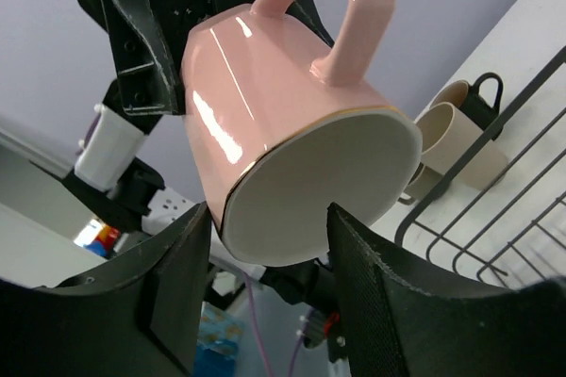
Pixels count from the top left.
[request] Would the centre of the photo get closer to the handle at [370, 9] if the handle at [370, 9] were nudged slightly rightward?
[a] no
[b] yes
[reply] a
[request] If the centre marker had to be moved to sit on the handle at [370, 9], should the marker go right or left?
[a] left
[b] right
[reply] b
